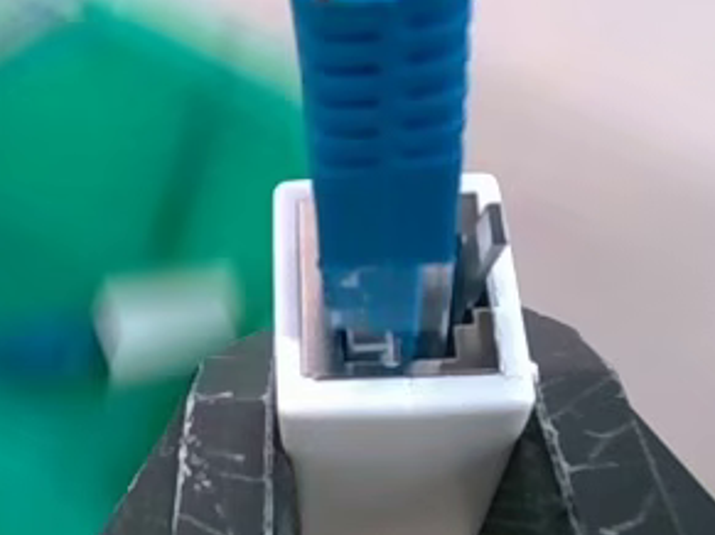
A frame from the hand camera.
Input: How far is the white coupler at pixel 401,423 to the point at 586,354?
Output: 1.8 cm
Input: At what distance from the camera does the point at 347,445 appear?
Output: 7.3 cm
Input: Between the point at 495,261 and the point at 99,13, how much farther out is the latter?
Output: 13.8 cm
